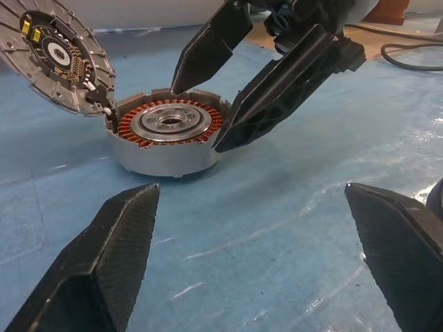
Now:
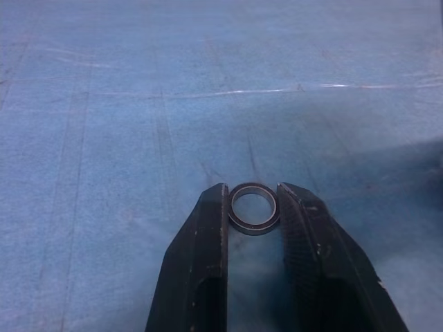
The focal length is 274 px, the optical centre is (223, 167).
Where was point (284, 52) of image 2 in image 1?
[38, 146]
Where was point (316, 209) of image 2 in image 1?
on the gripper
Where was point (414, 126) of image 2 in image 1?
[117, 183]
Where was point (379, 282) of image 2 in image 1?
on the gripper
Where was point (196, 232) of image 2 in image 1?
on the gripper
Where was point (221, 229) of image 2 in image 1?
on the gripper
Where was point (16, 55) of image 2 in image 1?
out of view
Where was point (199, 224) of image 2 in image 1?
on the gripper
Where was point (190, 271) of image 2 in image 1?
on the gripper
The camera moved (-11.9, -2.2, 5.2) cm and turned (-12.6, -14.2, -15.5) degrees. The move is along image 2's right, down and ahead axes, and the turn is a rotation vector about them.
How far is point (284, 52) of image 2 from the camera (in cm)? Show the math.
Match in image 1: (38, 146)
Lens distortion: small
With the camera's turn undone = (38, 146) rotated by (12.6, 14.2, 15.5) degrees = (135, 52)
Shift in x = 135 − 284 = -149 px
Pixels from centre = 135 − 223 = -88 px
Depth = (focal length × move right − pixels from centre × move ahead) ÷ shift = (274 × (-11.9) − (-88) × 5.2) ÷ (-149) = (-3260.6 − (-457.6)) ÷ (-149) = -2803 ÷ (-149) = 18.8 cm
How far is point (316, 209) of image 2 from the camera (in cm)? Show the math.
Match in image 1: it moves with the camera, so can't triangulate
Estimated depth ≈ 7.9 cm
